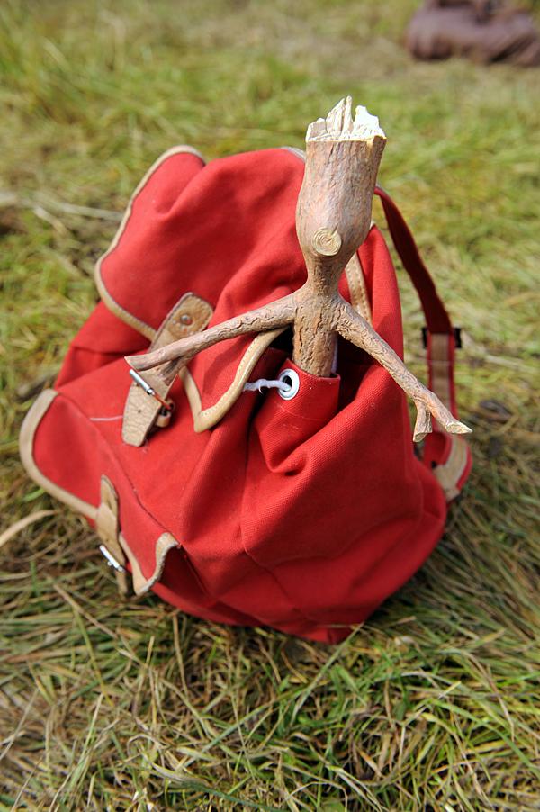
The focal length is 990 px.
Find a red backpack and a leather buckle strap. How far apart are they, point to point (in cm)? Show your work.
Red backpack: at (240, 446), depth ≈ 69.3 cm
Leather buckle strap: at (154, 380), depth ≈ 67.9 cm
Offset in the image plane ≈ 7.5 cm
Depth offset = 69.3 - 67.9 = 1.4 cm
Total distance = sqrt(offset in the image plane^2 + depth offset^2) = sqrt(7.5^2 + 1.4^2) = 7.6 cm
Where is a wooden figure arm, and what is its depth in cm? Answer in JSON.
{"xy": [220, 334], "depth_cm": 64.5}
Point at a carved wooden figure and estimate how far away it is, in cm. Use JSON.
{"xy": [324, 265], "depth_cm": 60.5}
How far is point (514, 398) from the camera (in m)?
1.027
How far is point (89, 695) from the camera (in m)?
0.796
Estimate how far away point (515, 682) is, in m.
0.786
